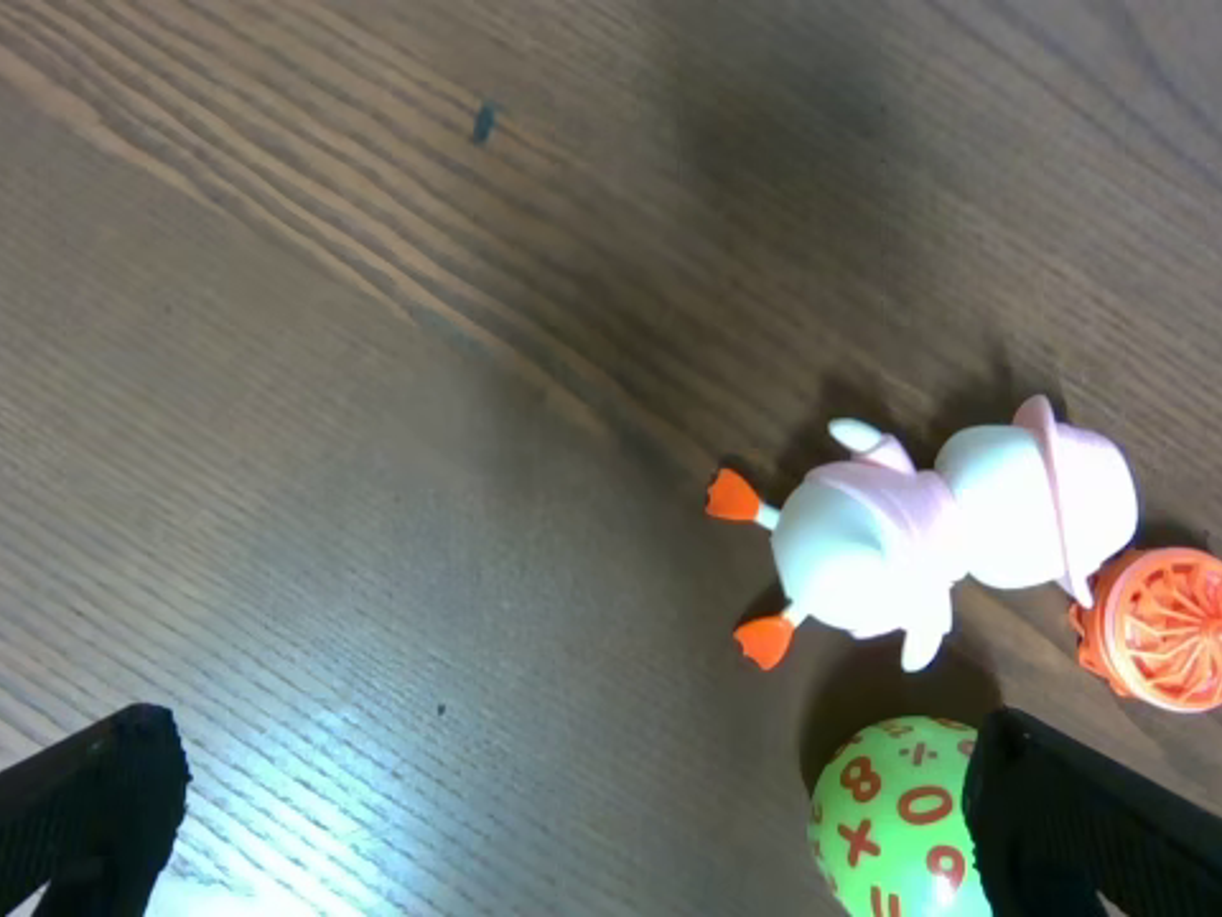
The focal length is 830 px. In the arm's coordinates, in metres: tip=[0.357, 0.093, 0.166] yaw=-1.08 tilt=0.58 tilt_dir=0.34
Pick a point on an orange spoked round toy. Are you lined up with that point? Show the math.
Orange spoked round toy: at (1169, 627)
Going straight down, the gripper lands at: (503, 624)
Offset right in the image ~ 0.211 m
Offset up in the image ~ 0.002 m
Image right, in the arm's axes = (cos(yaw), sin(yaw)) = (cos(-1.08), sin(-1.08)) = (0.471, -0.882)
Image up, in the arm's axes = (-sin(yaw), cos(yaw)) = (0.882, 0.471)
Move = offset right * image right + offset up * image up = 0.211 * (0.471, -0.882) + 0.002 * (0.882, 0.471) = (0.101, -0.185) m
New position = tip + move = (0.357, 0.093) + (0.101, -0.185) = (0.458, -0.092) m
Length of the move = sqrt(0.101**2 + (-0.185)**2) = 0.211 m
Lined up (within 0.02 m)? 0.211 >= 0.02, so no
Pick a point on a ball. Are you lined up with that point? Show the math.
Ball: at (892, 844)
Going straight down, the gripper lands at: (503, 624)
Offset right in the image ~ 0.101 m
Offset up in the image ~ -0.052 m
Image right, in the arm's axes = (cos(yaw), sin(yaw)) = (cos(-1.08), sin(-1.08)) = (0.471, -0.882)
Image up, in the arm's axes = (-sin(yaw), cos(yaw)) = (0.882, 0.471)
Move = offset right * image right + offset up * image up = 0.101 * (0.471, -0.882) + (-0.052) * (0.882, 0.471) = (0.002, -0.114) m
New position = tip + move = (0.357, 0.093) + (0.002, -0.114) = (0.359, -0.021) m
Length of the move = sqrt(0.002**2 + (-0.114)**2) = 0.114 m
Lined up (within 0.02 m)? 0.114 >= 0.02, so no
